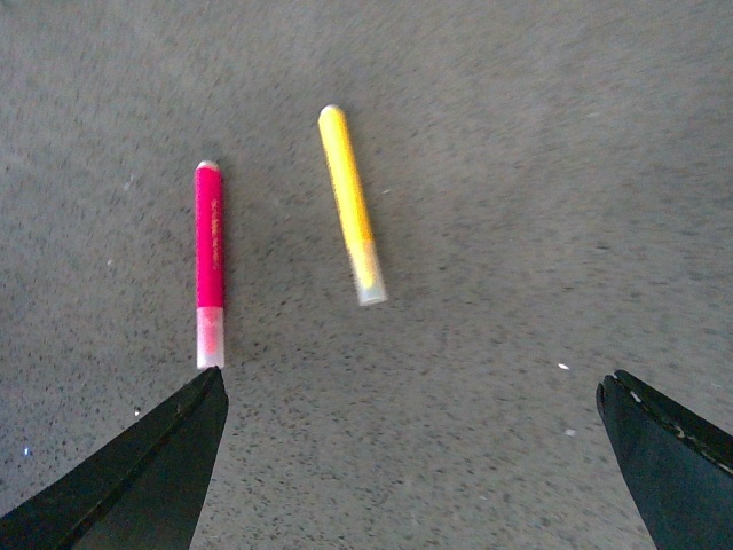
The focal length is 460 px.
Prompt: Distance the end effector must still advance to come level with the pink pen?
a: 34.3 cm
b: 19.8 cm
Response: b: 19.8 cm

Prompt: Is the pink pen sitting left or right of the fingertips?
a: left
b: right
Response: a: left

